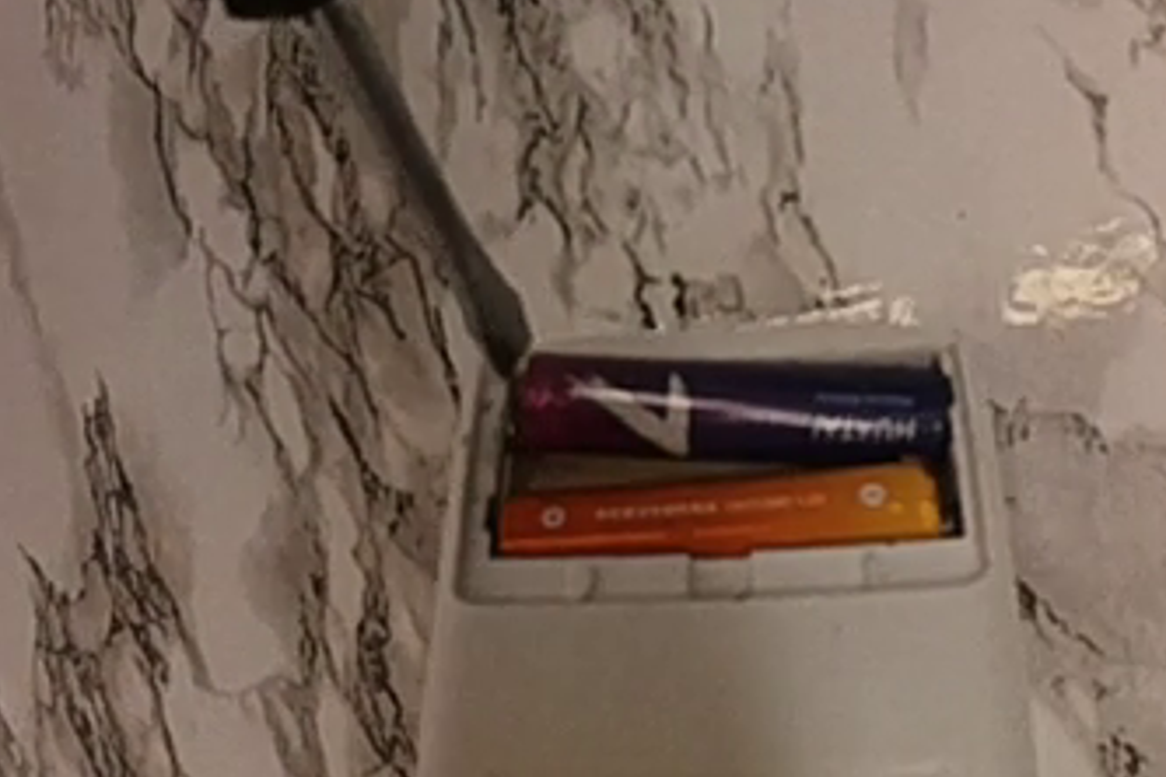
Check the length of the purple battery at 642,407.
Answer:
4.3 centimeters.
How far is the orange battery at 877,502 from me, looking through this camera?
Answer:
10.9 centimeters.
